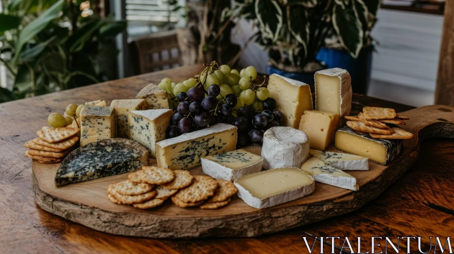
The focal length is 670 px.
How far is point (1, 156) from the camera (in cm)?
97.1
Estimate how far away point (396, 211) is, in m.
0.85
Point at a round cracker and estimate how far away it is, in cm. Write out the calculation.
Location: (152, 176)
Edge pixels: (127, 176), (174, 175)
Size in the image = √((174 - 127)² + (176 - 175)²) = 47 px
True size ≈ 5.7 cm
Distance from the camera = focal length × true size / size in the image = 670 × 5.7 / 47 = 81.3 cm
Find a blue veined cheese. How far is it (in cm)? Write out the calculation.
Location: (196, 146)
Edge pixels: (157, 159), (236, 133)
Size in the image = √((236 - 157)² + (159 - 133)²) = 83 px
True size ≈ 11.3 cm
Distance from the camera = focal length × true size / size in the image = 670 × 11.3 / 83 = 91.2 cm
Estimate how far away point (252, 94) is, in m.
0.98
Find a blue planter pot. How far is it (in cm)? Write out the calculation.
Location: (350, 65)
Edge pixels: (321, 48), (370, 77)
Size in the image = √((370 - 321)² + (77 - 48)²) = 57 px
True size ≈ 14.4 cm
Distance from the camera = focal length × true size / size in the image = 670 × 14.4 / 57 = 169.3 cm
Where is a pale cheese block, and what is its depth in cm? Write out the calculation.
Location: (274, 187)
Edge pixels: (238, 191), (314, 181)
Size in the image = √((314 - 238)² + (191 - 181)²) = 77 px
True size ≈ 9.5 cm
Distance from the camera = focal length × true size / size in the image = 670 × 9.5 / 77 = 82.7 cm
